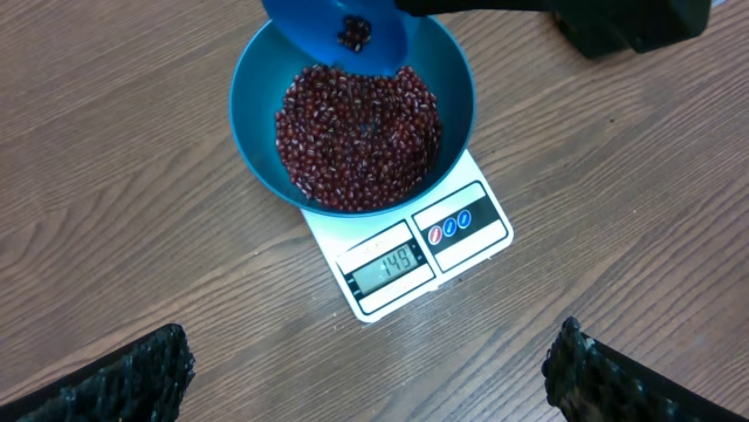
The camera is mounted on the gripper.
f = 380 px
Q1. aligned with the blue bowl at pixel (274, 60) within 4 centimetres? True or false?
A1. false

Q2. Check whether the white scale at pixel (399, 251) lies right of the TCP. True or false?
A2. true

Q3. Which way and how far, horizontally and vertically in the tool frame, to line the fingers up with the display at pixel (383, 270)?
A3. right 0.7 centimetres, then down 11.1 centimetres

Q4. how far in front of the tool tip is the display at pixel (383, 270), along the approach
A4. 19.4 centimetres

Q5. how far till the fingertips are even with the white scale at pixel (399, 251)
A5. 20.3 centimetres

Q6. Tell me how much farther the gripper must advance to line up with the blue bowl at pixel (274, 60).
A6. 24.3 centimetres

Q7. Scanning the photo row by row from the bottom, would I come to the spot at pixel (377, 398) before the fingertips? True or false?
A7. true

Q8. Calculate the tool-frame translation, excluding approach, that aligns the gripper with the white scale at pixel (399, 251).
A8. right 2.0 centimetres, then down 9.9 centimetres

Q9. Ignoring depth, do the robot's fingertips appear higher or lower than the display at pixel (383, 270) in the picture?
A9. lower

